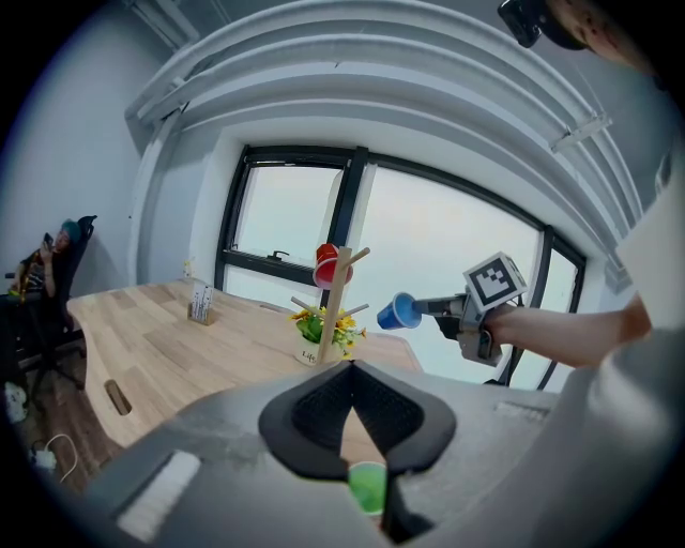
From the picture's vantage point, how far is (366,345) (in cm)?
62.3

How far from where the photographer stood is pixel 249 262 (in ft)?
3.548

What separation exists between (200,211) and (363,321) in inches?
52.77

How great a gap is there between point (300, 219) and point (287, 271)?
1.202 feet

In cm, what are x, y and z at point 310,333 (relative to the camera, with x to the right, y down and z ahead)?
(-9.6, 15.4, 43.0)

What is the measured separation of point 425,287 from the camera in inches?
40.08

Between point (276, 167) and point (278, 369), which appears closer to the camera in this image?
point (278, 369)

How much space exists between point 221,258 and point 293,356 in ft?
3.595

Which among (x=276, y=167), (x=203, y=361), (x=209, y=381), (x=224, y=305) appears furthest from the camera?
(x=276, y=167)

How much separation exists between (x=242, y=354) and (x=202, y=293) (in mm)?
284

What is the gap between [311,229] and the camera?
1.063m

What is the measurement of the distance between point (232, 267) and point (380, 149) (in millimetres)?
1363

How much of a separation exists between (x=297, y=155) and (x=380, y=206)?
0.689 metres

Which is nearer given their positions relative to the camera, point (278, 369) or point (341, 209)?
point (278, 369)

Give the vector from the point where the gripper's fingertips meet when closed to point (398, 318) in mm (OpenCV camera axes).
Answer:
(91, 23, 181)

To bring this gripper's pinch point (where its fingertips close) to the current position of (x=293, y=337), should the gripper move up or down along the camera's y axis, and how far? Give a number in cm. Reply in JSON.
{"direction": "down", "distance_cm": 16.6}

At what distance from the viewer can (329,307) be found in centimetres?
26.9

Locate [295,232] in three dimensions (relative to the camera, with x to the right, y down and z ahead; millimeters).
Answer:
(-347, -316, 1080)

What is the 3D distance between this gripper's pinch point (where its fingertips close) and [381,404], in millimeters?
41

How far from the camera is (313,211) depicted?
104.0 centimetres

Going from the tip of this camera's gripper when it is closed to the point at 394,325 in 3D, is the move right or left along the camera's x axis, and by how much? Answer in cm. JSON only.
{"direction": "right", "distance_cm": 8.8}

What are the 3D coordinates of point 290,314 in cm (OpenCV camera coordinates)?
(-26.7, 17.6, 75.1)

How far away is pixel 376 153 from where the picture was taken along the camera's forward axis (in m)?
0.905

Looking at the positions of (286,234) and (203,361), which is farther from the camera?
(286,234)

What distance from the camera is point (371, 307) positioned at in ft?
3.542

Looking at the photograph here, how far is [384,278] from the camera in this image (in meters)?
1.048

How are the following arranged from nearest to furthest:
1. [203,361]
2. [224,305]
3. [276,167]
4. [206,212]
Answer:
[203,361], [224,305], [206,212], [276,167]
